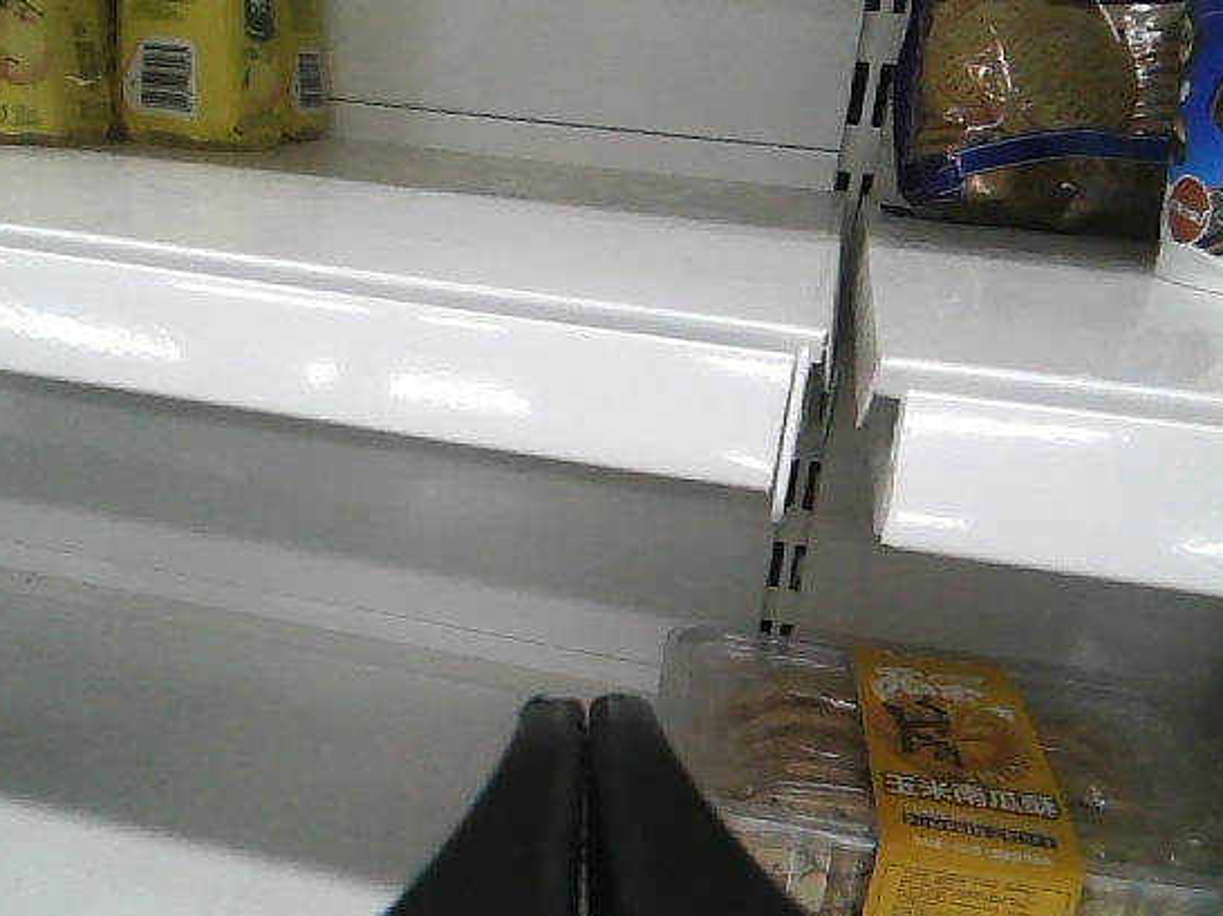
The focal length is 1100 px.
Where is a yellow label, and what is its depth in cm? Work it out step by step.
Location: (975, 890)
Edge pixels: (879, 830), (1071, 830)
Size in pixels = 1071 − 879 = 192 px
Real size ≈ 7.2 cm
Depth = focal length × real size / size in pixels = 1100 × 7.2 / 192 = 41.2 cm
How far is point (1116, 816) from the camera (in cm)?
43.3
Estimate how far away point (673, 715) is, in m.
0.486
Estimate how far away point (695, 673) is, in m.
0.521
